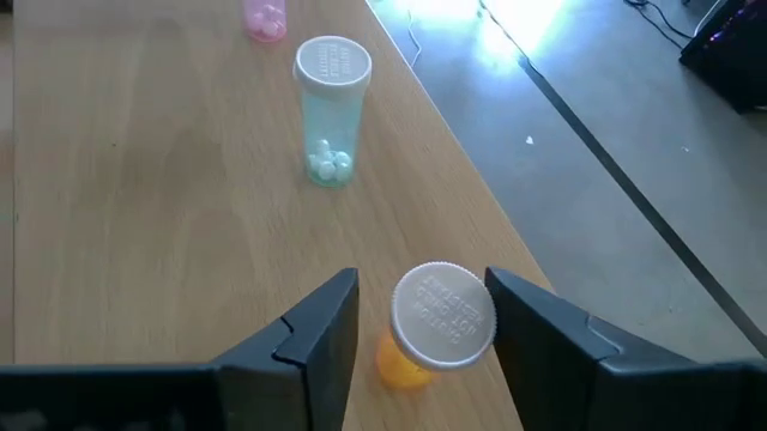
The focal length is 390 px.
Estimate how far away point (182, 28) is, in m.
0.213
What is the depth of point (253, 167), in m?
0.177
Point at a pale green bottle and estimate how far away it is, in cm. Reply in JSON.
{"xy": [330, 110], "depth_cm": 13.8}
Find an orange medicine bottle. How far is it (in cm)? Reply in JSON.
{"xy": [438, 323], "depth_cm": 9.2}
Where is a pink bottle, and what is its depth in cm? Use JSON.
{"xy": [265, 18], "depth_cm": 22.1}
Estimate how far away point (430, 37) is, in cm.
190.0
